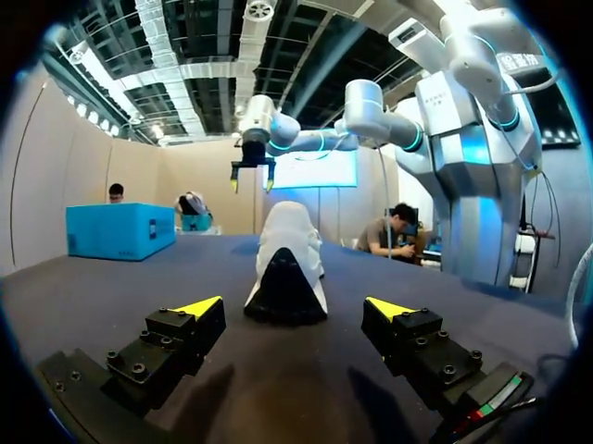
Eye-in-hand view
### Which sits closer to the camera, the point at (330, 340) or the point at (157, 203), in this frame?
The point at (330, 340)

### How far does the point at (342, 82) sit from the point at (331, 279)? Round it.
534 cm

### Estimate how far from the lens the point at (329, 250) is. Round it.
65 cm

### Give me the range from the camera to the point at (356, 209). Round it.
237 cm

### How distant is the point at (157, 203) from the point at (356, 209)? Round it.
267 cm

